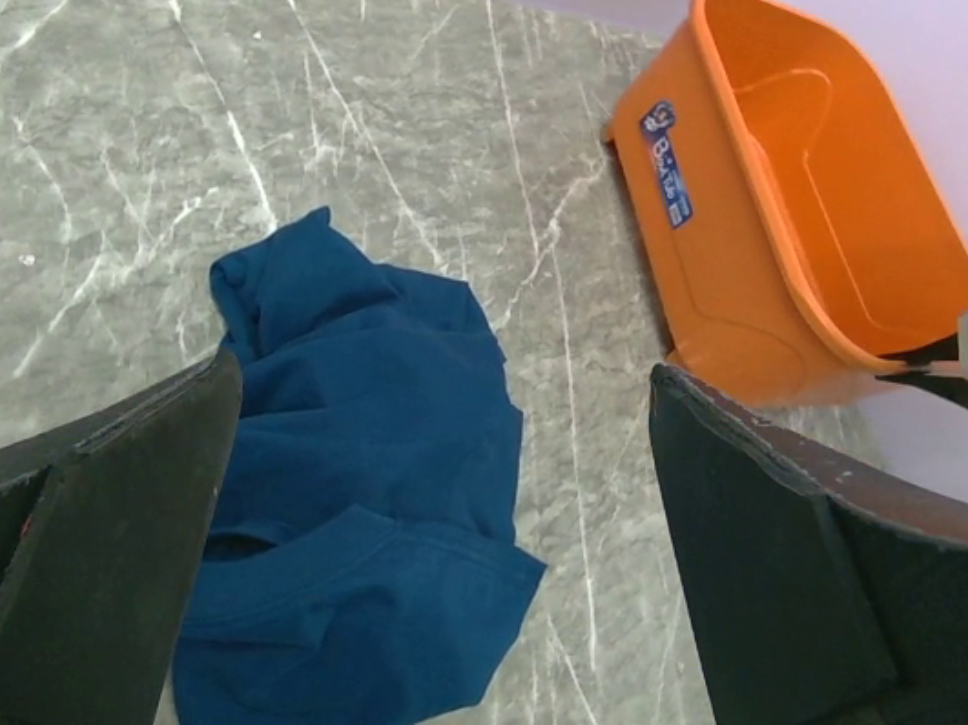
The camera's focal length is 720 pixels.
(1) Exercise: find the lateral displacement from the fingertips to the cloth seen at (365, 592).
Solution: left 4.1 centimeters
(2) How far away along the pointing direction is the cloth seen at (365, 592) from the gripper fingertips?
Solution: 1.8 centimeters
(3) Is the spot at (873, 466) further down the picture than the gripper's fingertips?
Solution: yes
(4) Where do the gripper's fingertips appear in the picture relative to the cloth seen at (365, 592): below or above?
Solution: above
